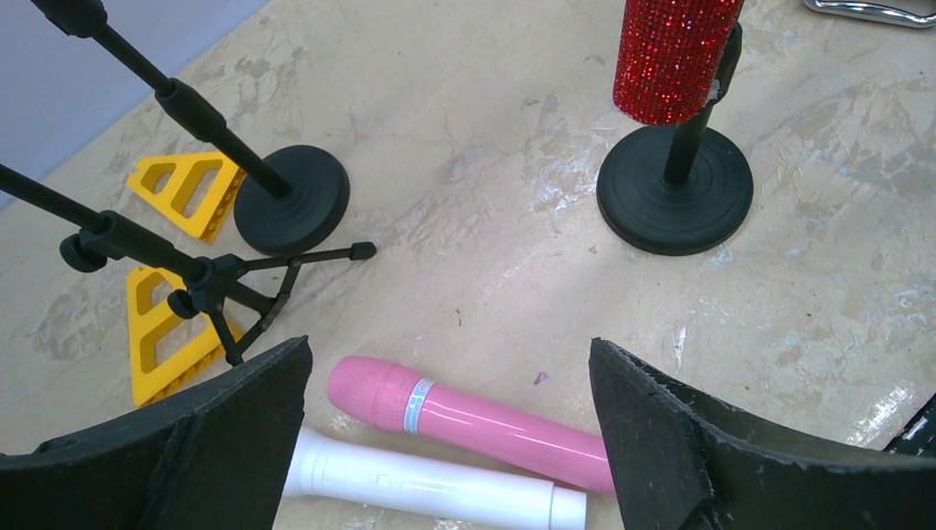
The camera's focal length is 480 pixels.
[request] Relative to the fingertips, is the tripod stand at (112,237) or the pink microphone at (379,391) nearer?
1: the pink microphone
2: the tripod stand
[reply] 1
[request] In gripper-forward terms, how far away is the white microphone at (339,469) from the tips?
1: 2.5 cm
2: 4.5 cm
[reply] 1
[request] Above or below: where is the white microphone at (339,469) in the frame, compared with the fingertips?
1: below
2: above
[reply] 1
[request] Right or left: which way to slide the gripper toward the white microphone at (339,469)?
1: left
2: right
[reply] 1
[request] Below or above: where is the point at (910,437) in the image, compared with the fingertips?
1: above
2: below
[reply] 2
